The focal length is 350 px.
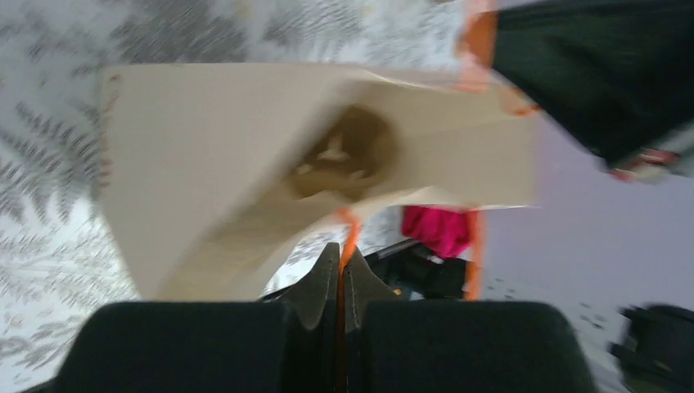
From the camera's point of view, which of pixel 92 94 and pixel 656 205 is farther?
pixel 656 205

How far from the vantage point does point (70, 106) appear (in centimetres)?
26.7

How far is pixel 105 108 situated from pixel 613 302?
2.888 ft

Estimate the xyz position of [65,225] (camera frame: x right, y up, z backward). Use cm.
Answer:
(-22.8, -2.0, -28.0)

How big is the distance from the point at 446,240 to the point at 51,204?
566mm

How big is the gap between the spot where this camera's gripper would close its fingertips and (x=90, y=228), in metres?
0.259

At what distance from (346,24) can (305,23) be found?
67mm

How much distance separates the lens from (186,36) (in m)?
0.314

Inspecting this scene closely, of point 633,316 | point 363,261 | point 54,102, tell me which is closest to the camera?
point 363,261

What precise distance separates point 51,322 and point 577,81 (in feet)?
1.313

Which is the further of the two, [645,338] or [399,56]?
[399,56]

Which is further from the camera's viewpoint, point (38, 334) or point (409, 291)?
point (409, 291)

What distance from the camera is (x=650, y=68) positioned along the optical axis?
0.448 ft

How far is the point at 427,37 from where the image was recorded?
1.874 ft

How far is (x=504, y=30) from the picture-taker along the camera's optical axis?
0.145 meters

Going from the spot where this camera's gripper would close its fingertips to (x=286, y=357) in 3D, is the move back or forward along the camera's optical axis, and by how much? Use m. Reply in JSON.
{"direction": "back", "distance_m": 0.115}

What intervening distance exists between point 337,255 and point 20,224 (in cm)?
27.8

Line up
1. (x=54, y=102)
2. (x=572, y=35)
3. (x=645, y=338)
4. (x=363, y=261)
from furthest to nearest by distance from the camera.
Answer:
(x=645, y=338)
(x=54, y=102)
(x=572, y=35)
(x=363, y=261)

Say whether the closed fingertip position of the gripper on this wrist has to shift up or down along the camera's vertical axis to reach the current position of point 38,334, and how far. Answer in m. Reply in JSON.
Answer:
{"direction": "down", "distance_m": 0.090}

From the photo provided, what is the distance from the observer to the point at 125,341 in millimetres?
31

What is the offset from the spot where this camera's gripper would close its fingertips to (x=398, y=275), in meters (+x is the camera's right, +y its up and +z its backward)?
(0.091, -0.116, -0.481)

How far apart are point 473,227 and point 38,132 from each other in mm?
633

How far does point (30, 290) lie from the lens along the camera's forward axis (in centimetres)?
27.3

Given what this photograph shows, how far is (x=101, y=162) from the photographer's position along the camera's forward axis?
11.33 inches

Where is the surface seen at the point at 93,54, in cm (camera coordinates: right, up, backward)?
(-19.8, 11.3, -27.0)

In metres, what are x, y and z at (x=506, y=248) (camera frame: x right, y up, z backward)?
(0.376, -0.115, -0.837)

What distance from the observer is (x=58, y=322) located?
291mm
